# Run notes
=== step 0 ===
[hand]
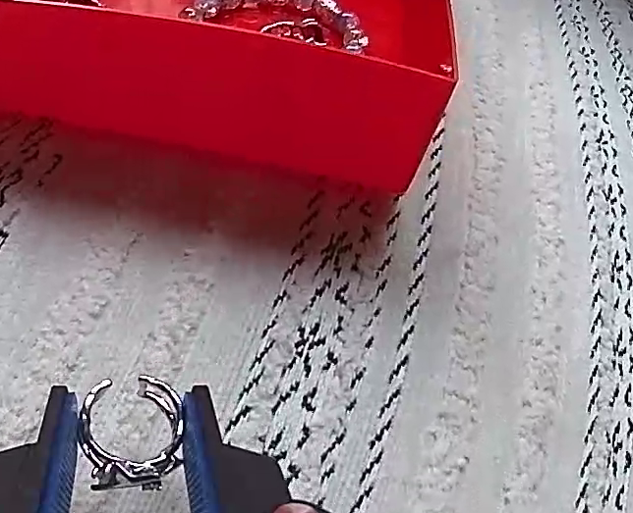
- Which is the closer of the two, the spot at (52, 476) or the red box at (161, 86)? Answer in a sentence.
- The spot at (52, 476) is in front.
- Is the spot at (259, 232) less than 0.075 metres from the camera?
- Nope.
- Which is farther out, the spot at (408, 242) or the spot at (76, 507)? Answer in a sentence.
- The spot at (408, 242) is further.
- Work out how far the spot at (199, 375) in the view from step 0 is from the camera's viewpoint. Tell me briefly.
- 0.151 metres from the camera.
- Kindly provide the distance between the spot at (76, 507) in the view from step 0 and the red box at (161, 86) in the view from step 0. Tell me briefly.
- Roughly 0.116 metres.
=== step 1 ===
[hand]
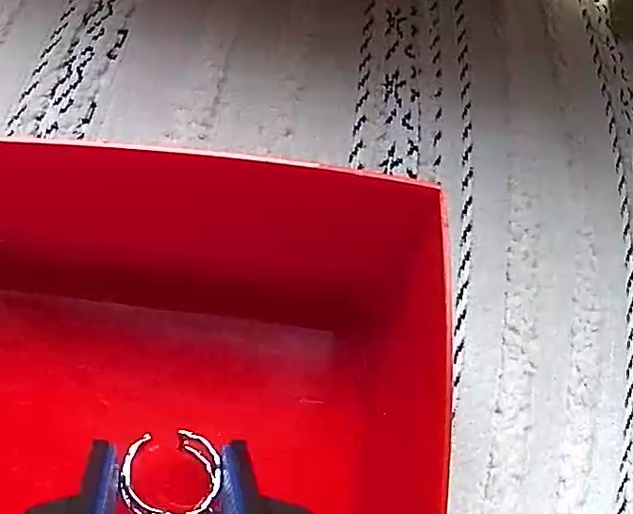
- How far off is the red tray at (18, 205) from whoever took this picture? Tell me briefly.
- Somewhere near 0.116 metres.
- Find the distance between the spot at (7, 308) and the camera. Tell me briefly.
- About 0.135 metres.
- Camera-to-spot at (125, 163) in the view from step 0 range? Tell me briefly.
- Close to 0.183 metres.
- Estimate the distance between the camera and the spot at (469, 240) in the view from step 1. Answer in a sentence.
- That's 0.173 metres.
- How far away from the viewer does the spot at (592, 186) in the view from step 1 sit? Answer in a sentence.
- The camera is 0.193 metres from the spot at (592, 186) in the view from step 1.
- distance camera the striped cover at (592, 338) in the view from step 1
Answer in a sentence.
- It's roughly 0.170 metres from the lens.
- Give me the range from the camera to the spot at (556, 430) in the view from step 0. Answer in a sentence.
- The depth is 0.165 metres.
